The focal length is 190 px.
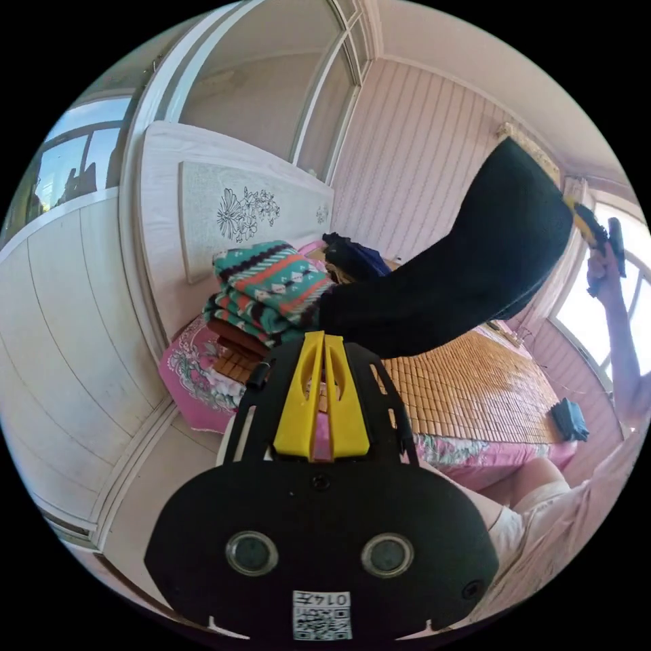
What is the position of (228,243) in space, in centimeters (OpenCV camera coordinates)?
(-35.7, -31.6, 58.9)

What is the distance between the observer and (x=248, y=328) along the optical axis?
351mm

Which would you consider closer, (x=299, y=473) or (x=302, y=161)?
(x=299, y=473)

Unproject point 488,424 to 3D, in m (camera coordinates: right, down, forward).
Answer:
(0.577, 0.330, 0.487)

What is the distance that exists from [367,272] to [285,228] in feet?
2.355

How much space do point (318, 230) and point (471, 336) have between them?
1.543 meters

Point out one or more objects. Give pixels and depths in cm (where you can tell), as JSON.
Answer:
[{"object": "headboard", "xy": [237, 210], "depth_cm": 56.9}, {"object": "black long pants", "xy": [461, 271]}, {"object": "bamboo mat", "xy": [475, 386], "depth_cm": 63.7}]

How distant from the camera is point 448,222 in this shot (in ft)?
5.596

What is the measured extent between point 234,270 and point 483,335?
1589 mm

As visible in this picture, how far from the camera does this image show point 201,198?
1.298 feet

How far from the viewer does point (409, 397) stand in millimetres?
518

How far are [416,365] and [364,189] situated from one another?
2055 millimetres

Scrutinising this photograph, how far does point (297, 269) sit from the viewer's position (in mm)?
471

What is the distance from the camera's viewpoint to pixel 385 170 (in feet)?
5.183

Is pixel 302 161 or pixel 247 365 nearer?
pixel 247 365

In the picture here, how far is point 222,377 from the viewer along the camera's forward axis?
42.7 centimetres

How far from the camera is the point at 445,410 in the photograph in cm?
49.9

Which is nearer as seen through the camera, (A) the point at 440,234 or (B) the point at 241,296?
(B) the point at 241,296
